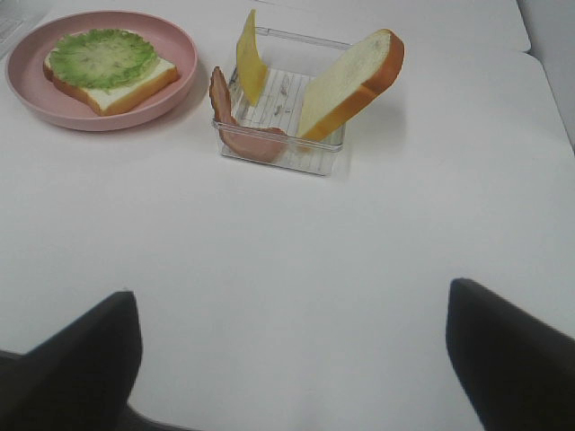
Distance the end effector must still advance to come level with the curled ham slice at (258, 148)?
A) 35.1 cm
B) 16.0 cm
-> A
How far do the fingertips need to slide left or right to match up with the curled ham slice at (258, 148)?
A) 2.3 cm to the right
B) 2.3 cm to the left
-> B
